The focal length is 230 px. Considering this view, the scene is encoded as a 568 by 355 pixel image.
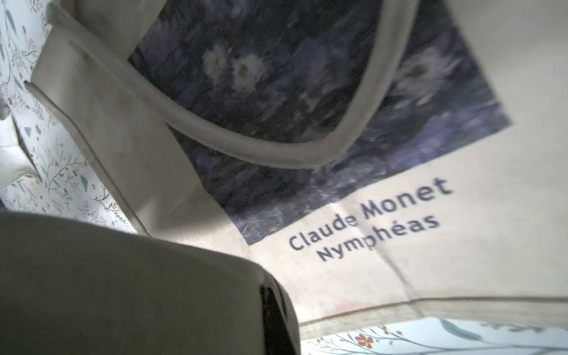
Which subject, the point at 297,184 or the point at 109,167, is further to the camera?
the point at 109,167

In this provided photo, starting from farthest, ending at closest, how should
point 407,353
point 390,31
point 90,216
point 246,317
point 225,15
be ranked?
point 90,216
point 407,353
point 225,15
point 390,31
point 246,317

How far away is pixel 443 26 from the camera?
0.11m

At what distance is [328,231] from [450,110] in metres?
0.09

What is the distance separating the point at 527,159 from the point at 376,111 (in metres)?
0.07

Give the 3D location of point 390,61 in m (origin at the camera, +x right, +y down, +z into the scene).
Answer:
(0.049, -0.051, 0.114)

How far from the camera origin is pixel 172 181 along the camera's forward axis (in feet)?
0.60

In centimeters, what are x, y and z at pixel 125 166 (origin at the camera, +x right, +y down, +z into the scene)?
(-14.1, -0.9, 19.1)

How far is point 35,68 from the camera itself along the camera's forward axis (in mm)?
167

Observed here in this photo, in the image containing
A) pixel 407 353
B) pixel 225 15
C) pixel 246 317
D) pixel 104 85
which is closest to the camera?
pixel 246 317

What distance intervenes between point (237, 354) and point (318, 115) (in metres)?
0.11

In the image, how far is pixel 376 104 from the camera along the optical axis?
0.407 feet

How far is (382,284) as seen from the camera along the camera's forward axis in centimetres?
17.5

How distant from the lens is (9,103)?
0.36m

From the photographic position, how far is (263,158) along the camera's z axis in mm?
143

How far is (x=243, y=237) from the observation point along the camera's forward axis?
18.5 centimetres

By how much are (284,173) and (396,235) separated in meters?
0.08

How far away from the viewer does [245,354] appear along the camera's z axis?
63 millimetres

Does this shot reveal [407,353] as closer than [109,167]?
No

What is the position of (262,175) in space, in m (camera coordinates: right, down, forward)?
(-0.016, -0.002, 0.161)

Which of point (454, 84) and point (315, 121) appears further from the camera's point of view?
point (315, 121)

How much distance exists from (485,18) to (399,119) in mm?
46

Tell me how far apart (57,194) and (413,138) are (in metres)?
0.59
